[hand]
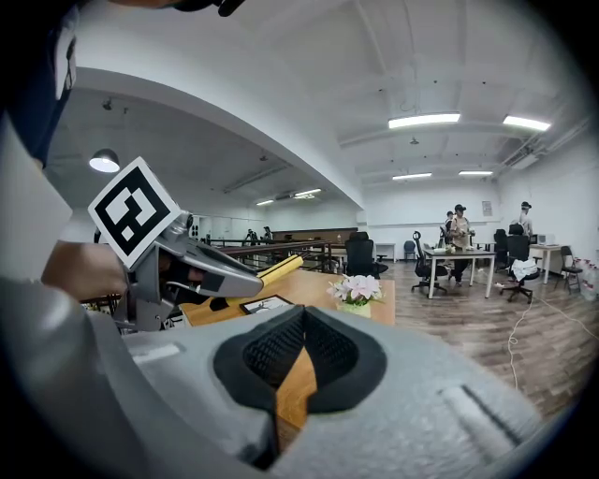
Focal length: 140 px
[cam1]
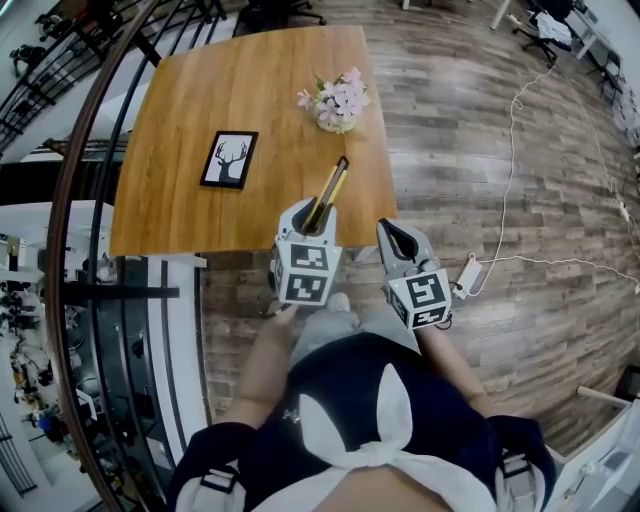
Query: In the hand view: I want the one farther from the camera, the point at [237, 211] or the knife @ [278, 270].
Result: The point at [237, 211].
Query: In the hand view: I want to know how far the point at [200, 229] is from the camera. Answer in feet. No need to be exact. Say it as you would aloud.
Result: Sixteen feet.
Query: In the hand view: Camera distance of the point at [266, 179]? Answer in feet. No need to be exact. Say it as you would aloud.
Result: Sixteen feet.
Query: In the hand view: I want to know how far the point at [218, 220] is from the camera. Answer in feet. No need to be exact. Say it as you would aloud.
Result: Sixteen feet.
